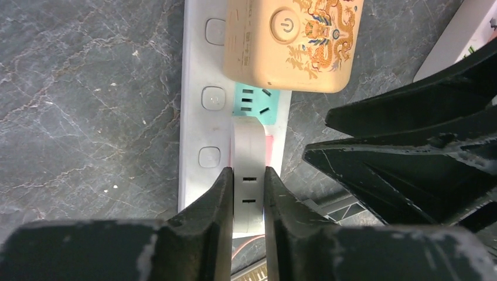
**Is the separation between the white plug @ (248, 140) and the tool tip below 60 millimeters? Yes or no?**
Yes.

